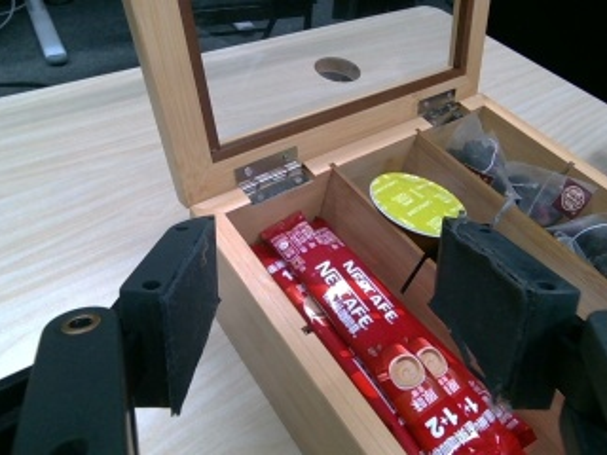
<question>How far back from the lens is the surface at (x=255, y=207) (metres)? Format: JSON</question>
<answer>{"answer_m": 0.205}</answer>
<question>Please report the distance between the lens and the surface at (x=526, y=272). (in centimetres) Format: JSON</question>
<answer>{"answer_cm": 7.9}</answer>
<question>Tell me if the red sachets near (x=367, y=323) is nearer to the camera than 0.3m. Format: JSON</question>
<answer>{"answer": true}</answer>
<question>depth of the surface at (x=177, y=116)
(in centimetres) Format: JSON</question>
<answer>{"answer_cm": 17.4}</answer>
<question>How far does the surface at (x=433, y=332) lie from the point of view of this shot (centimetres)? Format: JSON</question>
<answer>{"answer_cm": 20.5}</answer>
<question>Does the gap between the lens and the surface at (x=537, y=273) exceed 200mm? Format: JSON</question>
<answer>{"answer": false}</answer>
